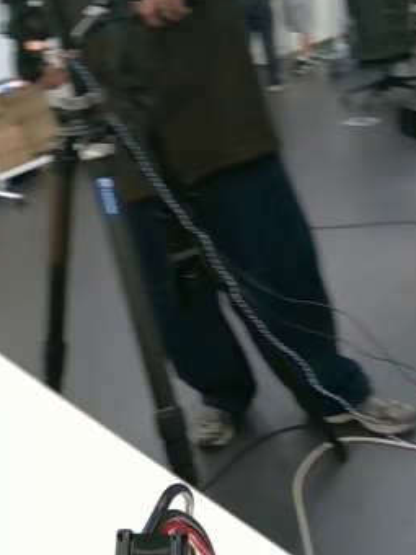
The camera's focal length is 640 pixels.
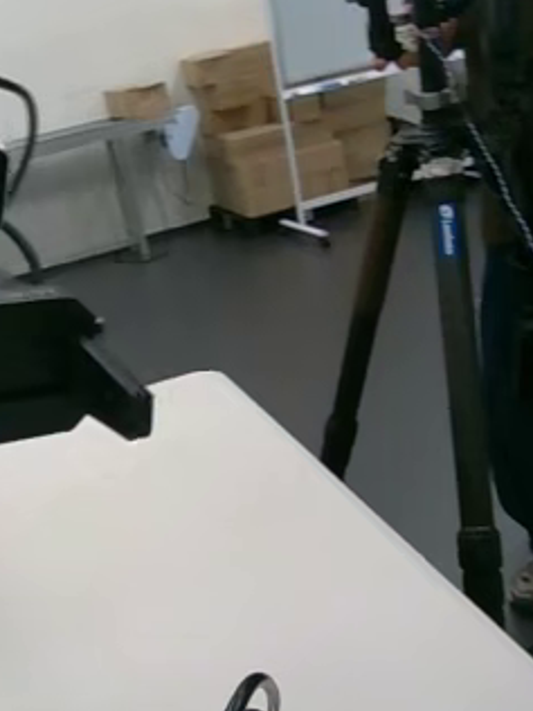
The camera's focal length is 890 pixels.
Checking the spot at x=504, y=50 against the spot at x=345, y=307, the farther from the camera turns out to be the spot at x=345, y=307.
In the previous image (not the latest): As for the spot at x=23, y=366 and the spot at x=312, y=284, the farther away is the spot at x=23, y=366.
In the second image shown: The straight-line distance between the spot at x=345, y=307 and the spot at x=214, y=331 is 0.56 meters.
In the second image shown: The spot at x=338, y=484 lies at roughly 0.90 meters from the camera.
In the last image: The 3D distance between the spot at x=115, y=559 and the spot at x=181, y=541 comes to 0.06 meters.
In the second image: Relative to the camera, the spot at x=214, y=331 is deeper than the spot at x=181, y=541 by 2.92 meters.
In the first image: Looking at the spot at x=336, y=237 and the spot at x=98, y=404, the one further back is the spot at x=336, y=237.
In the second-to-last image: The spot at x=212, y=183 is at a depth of 1.38 meters.
